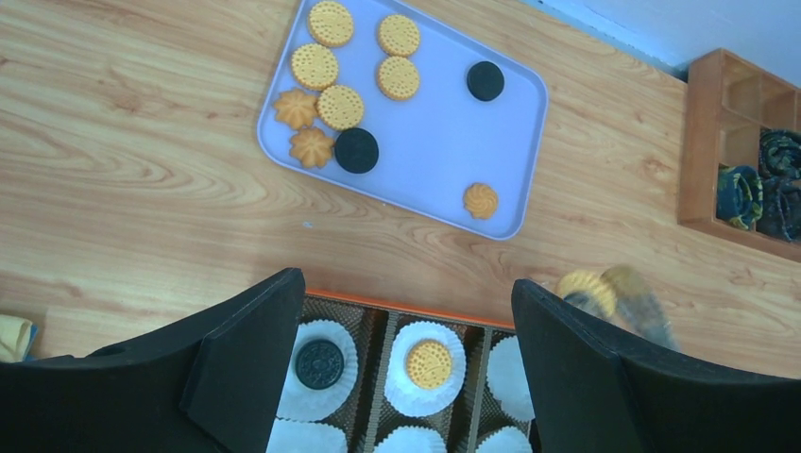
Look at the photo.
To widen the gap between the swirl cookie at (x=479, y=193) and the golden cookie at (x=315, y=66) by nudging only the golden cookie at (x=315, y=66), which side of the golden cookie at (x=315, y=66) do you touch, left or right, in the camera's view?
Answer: right
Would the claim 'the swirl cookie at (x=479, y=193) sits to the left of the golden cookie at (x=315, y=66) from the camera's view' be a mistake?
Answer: yes
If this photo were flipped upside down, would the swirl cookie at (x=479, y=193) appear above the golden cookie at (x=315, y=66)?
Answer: yes
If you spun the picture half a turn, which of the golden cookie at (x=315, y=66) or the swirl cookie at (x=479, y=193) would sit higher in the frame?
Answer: the swirl cookie
